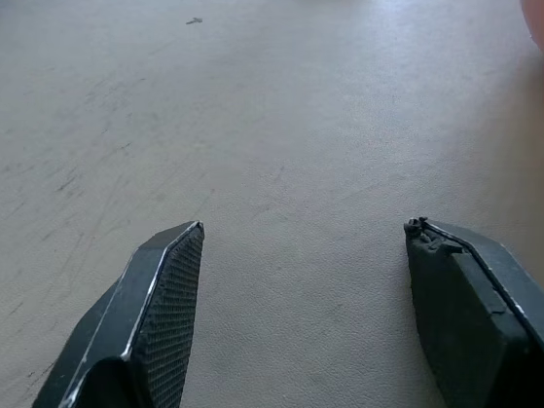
3D distance between pixel (6, 269) and pixel (231, 401): 7.9 cm
pixel (430, 182)-pixel (145, 326) closer to camera: Pixel (145, 326)
pixel (231, 401) z distance from camera: 8.4 cm
pixel (118, 295) depth from viewpoint: 6.7 cm
pixel (316, 265) range from camera: 10.2 cm
pixel (355, 231) distance from lens: 10.6 cm
distance from camera to pixel (6, 269): 11.3 cm
